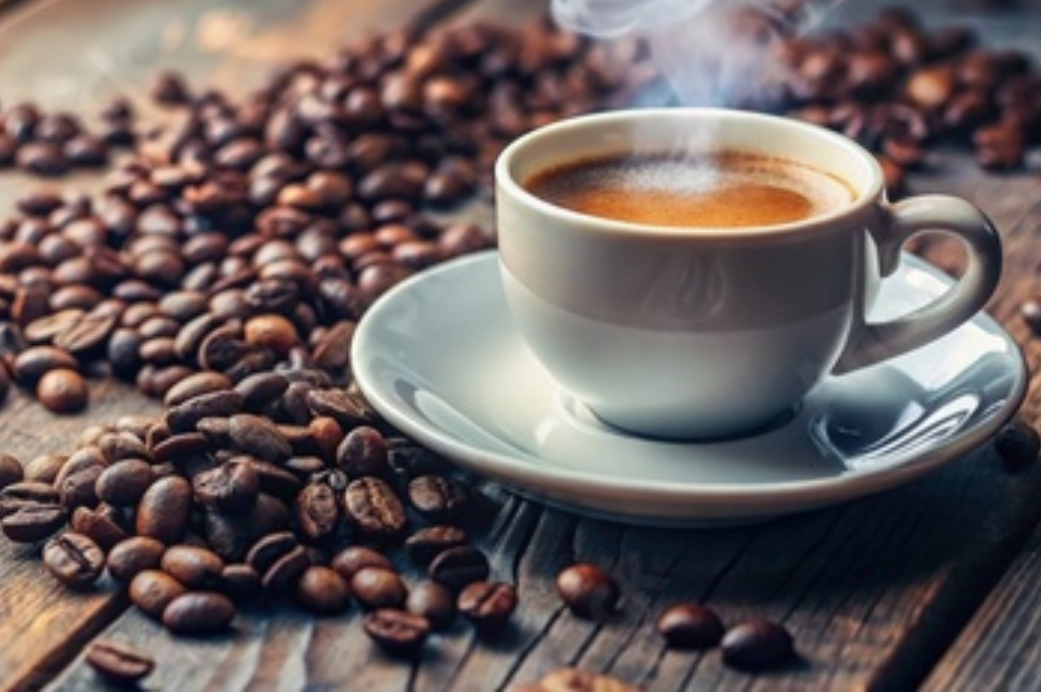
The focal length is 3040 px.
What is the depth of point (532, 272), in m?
0.529
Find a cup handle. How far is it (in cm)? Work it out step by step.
Location: (947, 302)
Edge pixels: (845, 371), (970, 204)
Size in pixels = √((970 - 845)² + (371 - 204)²) = 209 px
Real size ≈ 3.6 cm
Depth = focal length × real size / size in pixels = 3040 × 3.6 / 209 = 52.4 cm
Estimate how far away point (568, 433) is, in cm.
53.8
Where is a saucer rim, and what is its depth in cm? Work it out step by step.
Location: (681, 490)
Edge pixels: (365, 395), (997, 431)
Size in pixels = √((997 - 365)² + (431 - 395)²) = 633 px
Real size ≈ 10.3 cm
Depth = focal length × real size / size in pixels = 3040 × 10.3 / 633 = 49.5 cm
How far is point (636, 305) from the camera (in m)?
0.516
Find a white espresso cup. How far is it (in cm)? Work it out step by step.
Location: (717, 281)
Edge pixels: (502, 269), (997, 275)
Size in pixels = √((997 - 502)² + (275 - 269)²) = 495 px
Real size ≈ 8.5 cm
Depth = focal length × real size / size in pixels = 3040 × 8.5 / 495 = 52.2 cm
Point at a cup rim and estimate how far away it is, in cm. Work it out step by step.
Location: (690, 234)
Edge pixels: (493, 168), (884, 189)
Size in pixels = √((884 - 493)² + (189 - 168)²) = 392 px
Real size ≈ 6.7 cm
Depth = focal length × real size / size in pixels = 3040 × 6.7 / 392 = 52.0 cm
